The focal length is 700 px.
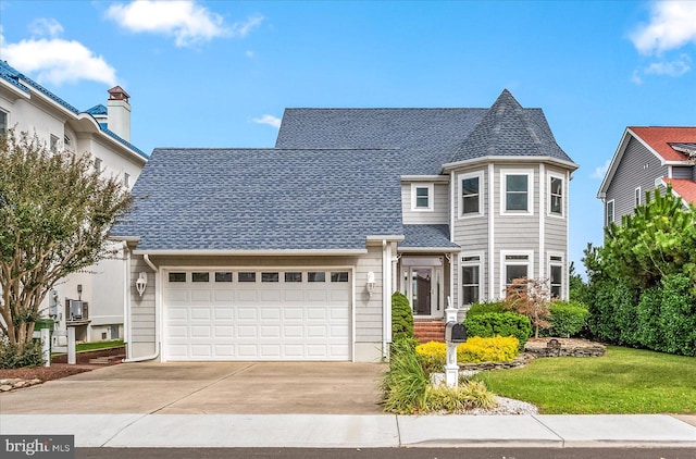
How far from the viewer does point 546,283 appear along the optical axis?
22391mm

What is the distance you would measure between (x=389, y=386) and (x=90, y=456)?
4556 millimetres

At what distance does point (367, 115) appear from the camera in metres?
30.6

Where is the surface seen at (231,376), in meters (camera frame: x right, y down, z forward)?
(-2.43, 3.06, 14.65)

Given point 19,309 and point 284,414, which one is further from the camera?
point 19,309

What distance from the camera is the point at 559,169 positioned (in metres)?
23.5

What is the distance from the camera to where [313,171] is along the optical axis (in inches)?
783

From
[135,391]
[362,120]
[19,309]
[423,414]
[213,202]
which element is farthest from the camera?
[362,120]

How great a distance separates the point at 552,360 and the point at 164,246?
9866 mm

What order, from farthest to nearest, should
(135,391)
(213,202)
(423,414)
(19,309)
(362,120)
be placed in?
1. (362,120)
2. (213,202)
3. (19,309)
4. (135,391)
5. (423,414)

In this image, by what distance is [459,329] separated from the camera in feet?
35.4

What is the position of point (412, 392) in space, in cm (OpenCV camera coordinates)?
(93, 233, 1011)

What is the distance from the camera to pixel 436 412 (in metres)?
9.87

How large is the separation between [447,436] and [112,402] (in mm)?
5591

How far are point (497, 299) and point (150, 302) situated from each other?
35.3 feet

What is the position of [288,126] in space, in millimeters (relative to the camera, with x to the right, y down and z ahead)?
(-2532, -4391, 30109)

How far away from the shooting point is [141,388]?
12781 mm

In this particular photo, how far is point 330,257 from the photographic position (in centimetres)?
1755

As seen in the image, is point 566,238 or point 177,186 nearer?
point 177,186

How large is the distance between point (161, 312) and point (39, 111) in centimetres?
955

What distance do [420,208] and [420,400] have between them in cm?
1627

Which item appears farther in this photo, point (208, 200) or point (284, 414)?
point (208, 200)

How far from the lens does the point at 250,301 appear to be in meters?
17.7
